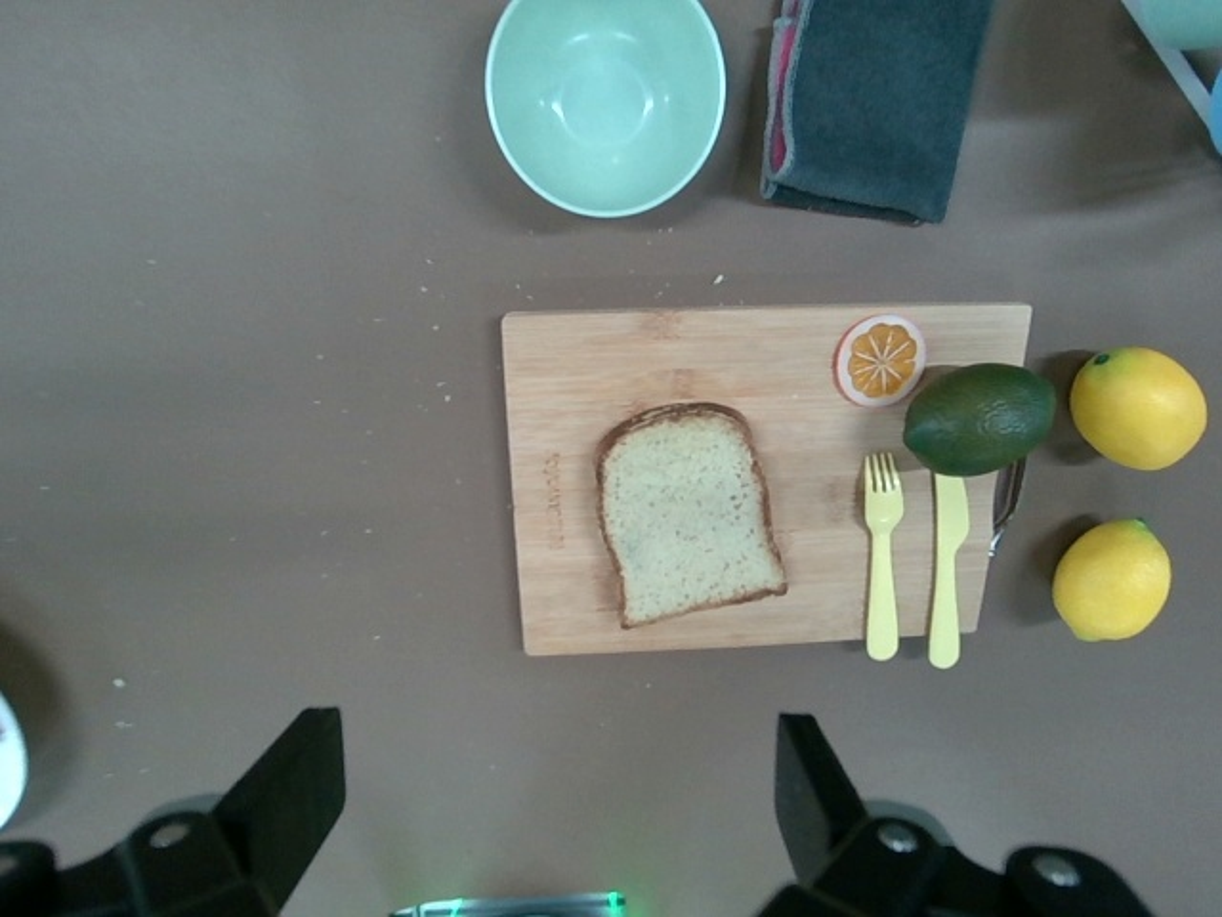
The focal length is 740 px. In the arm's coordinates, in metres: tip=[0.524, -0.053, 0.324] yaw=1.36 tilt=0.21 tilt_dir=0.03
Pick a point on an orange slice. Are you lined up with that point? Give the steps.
Orange slice: pixel (881, 352)
Spot straight below the gripper: (567, 402)
Offset right in the image ≈ 0.194 m
Offset up in the image ≈ 0.029 m
Image right, in the arm's axes = (cos(yaw), sin(yaw)) = (cos(1.36), sin(1.36)) = (0.209, 0.978)
Image up, in the arm's axes = (-sin(yaw), cos(yaw)) = (-0.978, 0.209)
Move = offset right × image right + offset up × image up = 0.194 × (0.209, 0.978) + 0.029 × (-0.978, 0.209) = (0.012, 0.196) m
New position = tip + move = (0.524, -0.053) + (0.012, 0.196) = (0.536, 0.143) m
Length of the move = √(0.012² + 0.196²) = 0.196 m
Lined up (within 0.02 m)? 0.196 ≥ 0.02, so no
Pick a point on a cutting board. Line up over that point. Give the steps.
Cutting board: pixel (583, 371)
Spot straight below the gripper: (567, 402)
Offset right in the image ≈ 0.010 m
Offset up in the image ≈ 0.020 m
Image right, in the arm's axes = (cos(yaw), sin(yaw)) = (cos(1.36), sin(1.36)) = (0.209, 0.978)
Image up, in the arm's axes = (-sin(yaw), cos(yaw)) = (-0.978, 0.209)
Move = offset right × image right + offset up × image up = 0.010 × (0.209, 0.978) + 0.020 × (-0.978, 0.209) = (-0.017, 0.014) m
New position = tip + move = (0.524, -0.053) + (-0.017, 0.014) = (0.507, -0.039) m
Length of the move = √((-0.017)² + 0.014²) = 0.022 m
Already lined up (within 0.02 m)? 0.022 ≥ 0.02, so no
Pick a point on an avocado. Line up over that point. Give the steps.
Avocado: pixel (982, 415)
Spot straight below the gripper: (567, 402)
Offset right in the image ≈ 0.235 m
Offset up in the image ≈ 0.001 m
Image right, in the arm's axes = (cos(yaw), sin(yaw)) = (cos(1.36), sin(1.36)) = (0.209, 0.978)
Image up, in the arm's axes = (-sin(yaw), cos(yaw)) = (-0.978, 0.209)
Move = offset right × image right + offset up × image up = 0.235 × (0.209, 0.978) + 0.001 × (-0.978, 0.209) = (0.048, 0.230) m
New position = tip + move = (0.524, -0.053) + (0.048, 0.230) = (0.572, 0.177) m
Length of the move = √(0.048² + 0.230²) = 0.235 m
Already lined up (within 0.02 m)? 0.235 ≥ 0.02, so no
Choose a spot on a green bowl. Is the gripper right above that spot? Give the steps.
Green bowl: pixel (604, 90)
Spot straight below the gripper: (567, 402)
Offset right in the image ≈ 0.025 m
Offset up in the image ≈ 0.176 m
Image right, in the arm's axes = (cos(yaw), sin(yaw)) = (cos(1.36), sin(1.36)) = (0.209, 0.978)
Image up, in the arm's axes = (-sin(yaw), cos(yaw)) = (-0.978, 0.209)
Move = offset right × image right + offset up × image up = 0.025 × (0.209, 0.978) + 0.176 × (-0.978, 0.209) = (-0.167, 0.061) m
New position = tip + move = (0.524, -0.053) + (-0.167, 0.061) = (0.357, 0.008) m
Length of the move = √((-0.167)² + 0.061²) = 0.178 m
Lined up (within 0.02 m)? 0.178 ≥ 0.02, so no
